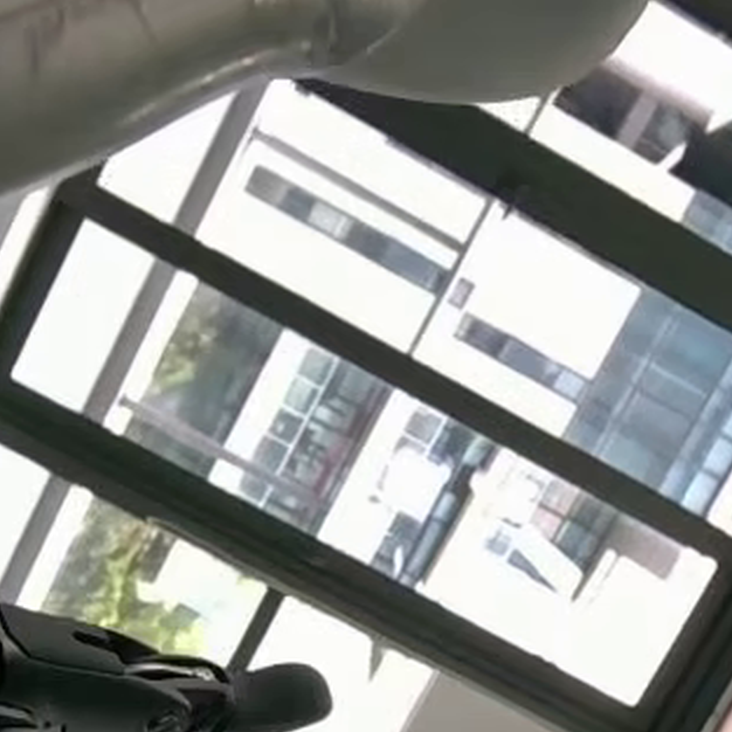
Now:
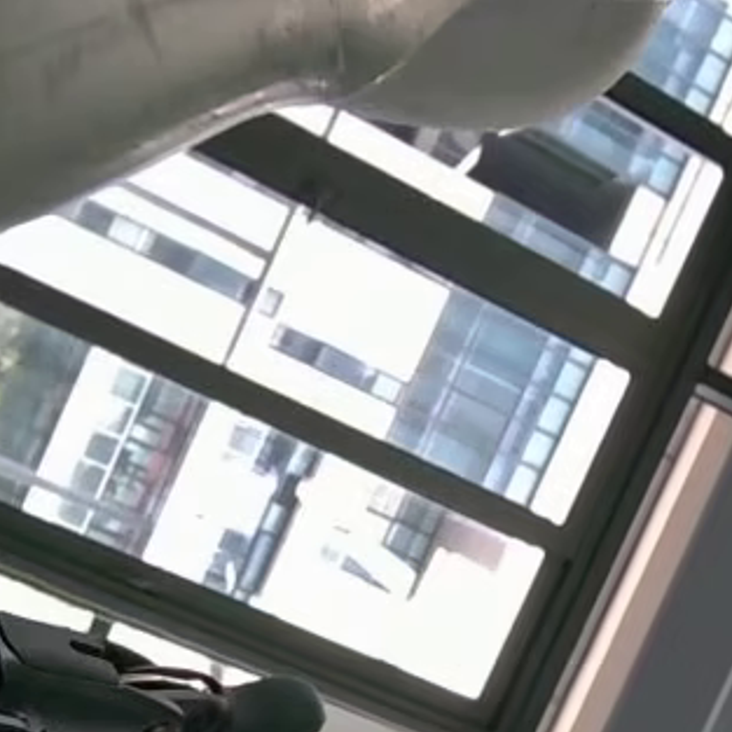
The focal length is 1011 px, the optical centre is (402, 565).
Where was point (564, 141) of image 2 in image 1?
out of view
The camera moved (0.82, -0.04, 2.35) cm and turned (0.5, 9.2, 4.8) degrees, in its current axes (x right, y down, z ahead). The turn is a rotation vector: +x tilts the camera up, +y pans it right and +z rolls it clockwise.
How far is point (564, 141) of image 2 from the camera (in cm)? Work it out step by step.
Same point in image 1: out of view, so can't triangulate
Depth by eye: about 259.5 cm
